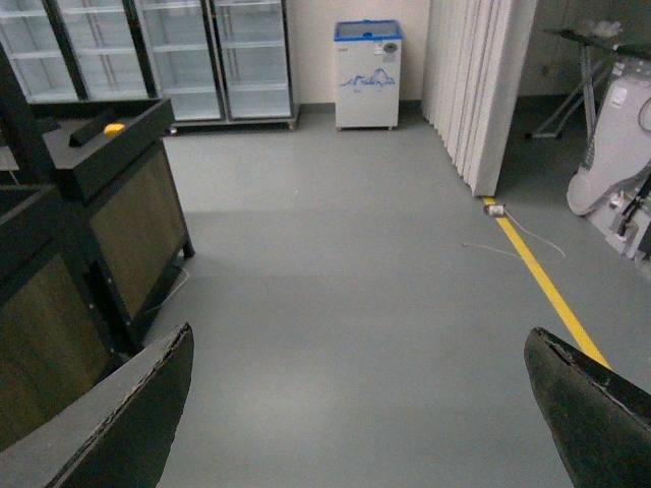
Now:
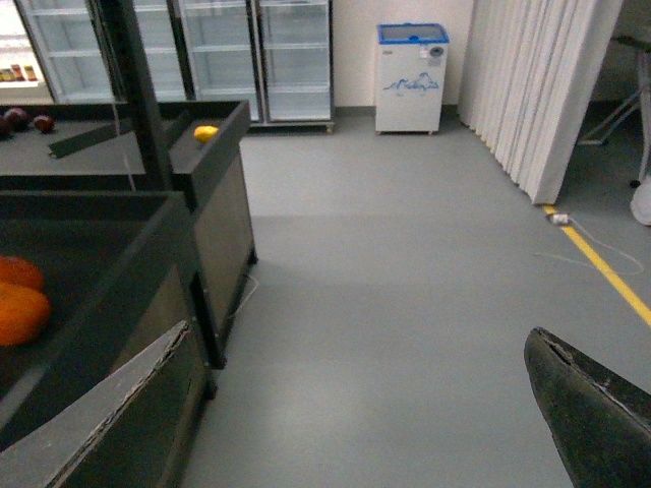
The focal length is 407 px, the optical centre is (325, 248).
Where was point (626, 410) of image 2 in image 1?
on the gripper
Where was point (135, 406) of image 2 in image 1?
on the gripper
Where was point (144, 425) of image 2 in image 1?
on the gripper
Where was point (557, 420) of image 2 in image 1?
on the gripper
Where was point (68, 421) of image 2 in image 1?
on the gripper
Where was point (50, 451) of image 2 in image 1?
on the gripper
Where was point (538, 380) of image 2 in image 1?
on the gripper
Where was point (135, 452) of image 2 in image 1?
on the gripper
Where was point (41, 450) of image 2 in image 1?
on the gripper
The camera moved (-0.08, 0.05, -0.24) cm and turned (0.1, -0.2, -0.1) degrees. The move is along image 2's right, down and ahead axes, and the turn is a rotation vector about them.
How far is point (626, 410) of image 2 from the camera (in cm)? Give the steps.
Same point in image 1: it moves with the camera, so can't triangulate
Depth by eye ≈ 7.0 cm
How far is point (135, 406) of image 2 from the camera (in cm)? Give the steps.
Same point in image 1: it moves with the camera, so can't triangulate
Depth by eye ≈ 7.4 cm
